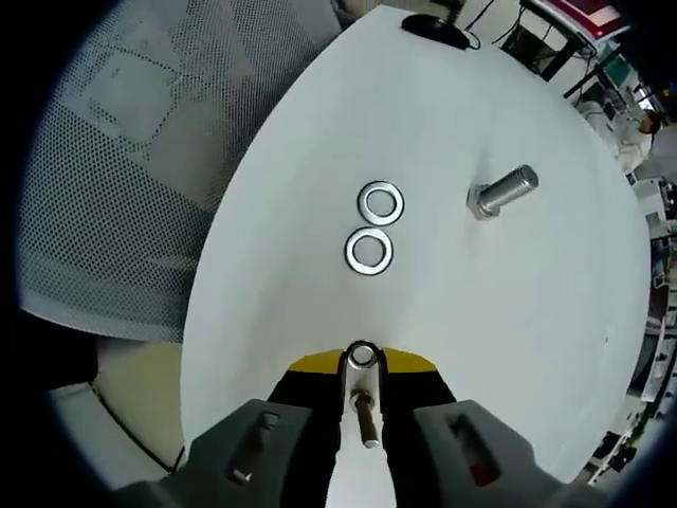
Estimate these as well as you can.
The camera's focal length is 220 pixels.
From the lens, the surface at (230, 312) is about 6in away.
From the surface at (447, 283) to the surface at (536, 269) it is 4in.
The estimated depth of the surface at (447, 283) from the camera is 6in.
